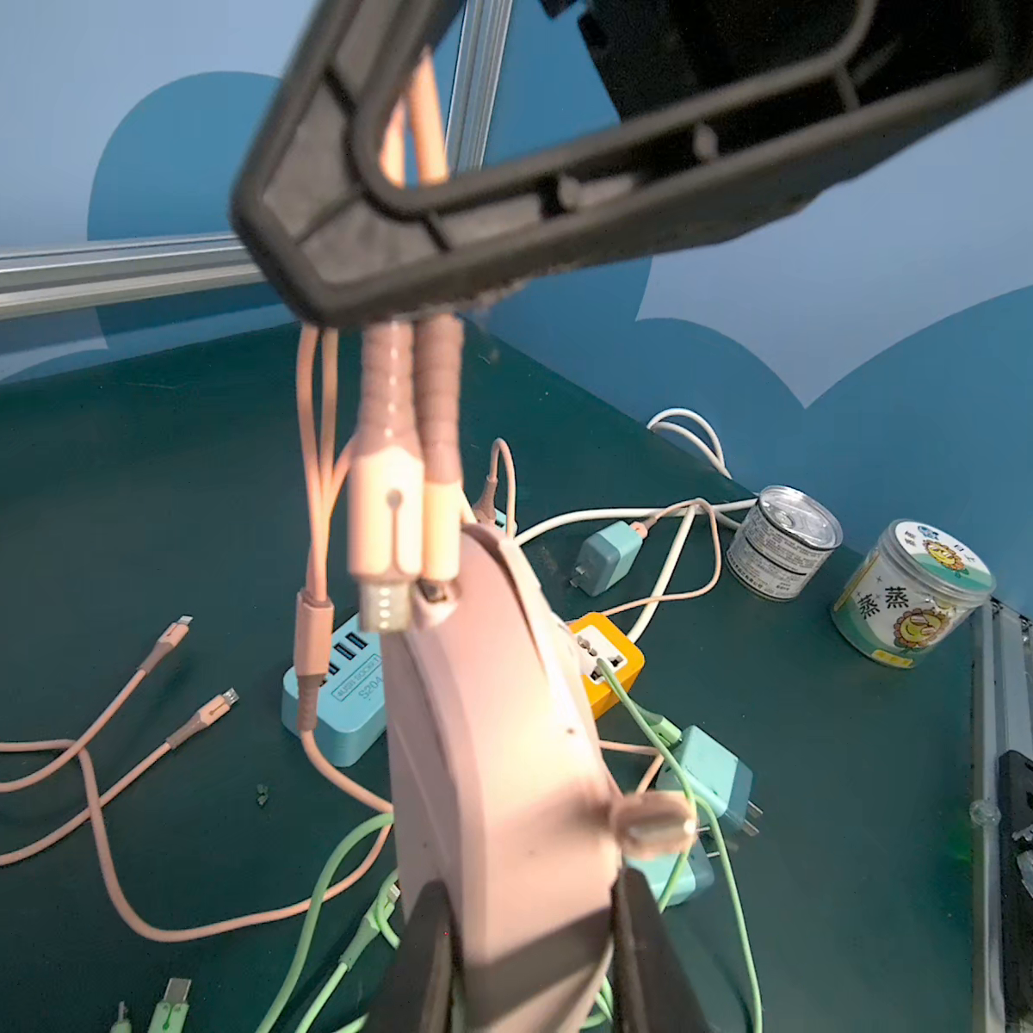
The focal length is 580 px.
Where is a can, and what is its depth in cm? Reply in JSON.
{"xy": [786, 540], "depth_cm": 45.7}
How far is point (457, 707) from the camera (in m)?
0.080
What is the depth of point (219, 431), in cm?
42.6
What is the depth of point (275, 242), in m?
0.061
